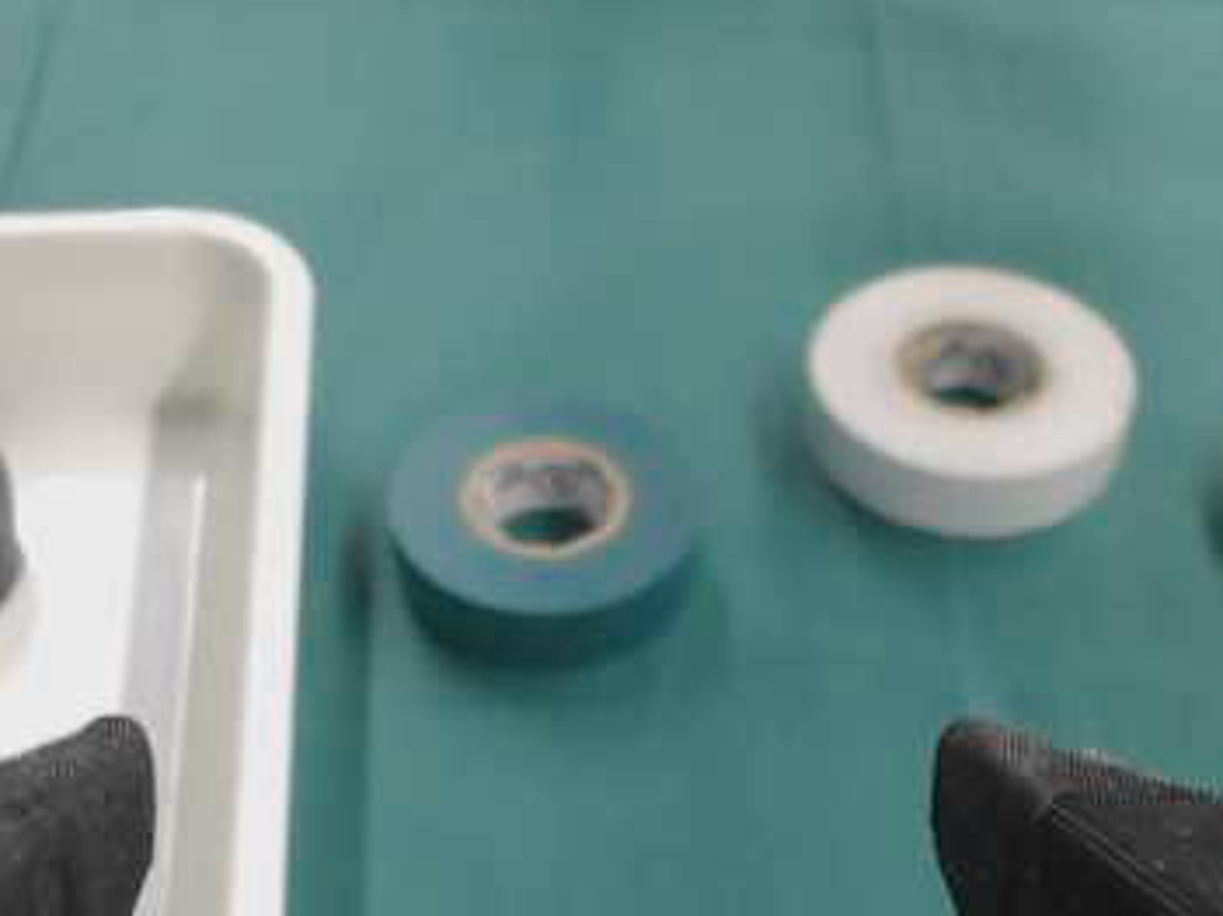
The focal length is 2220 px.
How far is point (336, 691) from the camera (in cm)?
48.3
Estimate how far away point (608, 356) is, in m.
0.56
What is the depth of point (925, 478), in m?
0.50
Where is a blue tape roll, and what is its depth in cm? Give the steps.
Pixel: (538, 520)
Edges: (391, 534), (695, 534)
Apparent size = 695 - 391 = 304 px
Physical size ≈ 6.7 cm
Distance from the camera = focal length * physical size / apparent size = 2220 * 6.7 / 304 = 48.9 cm
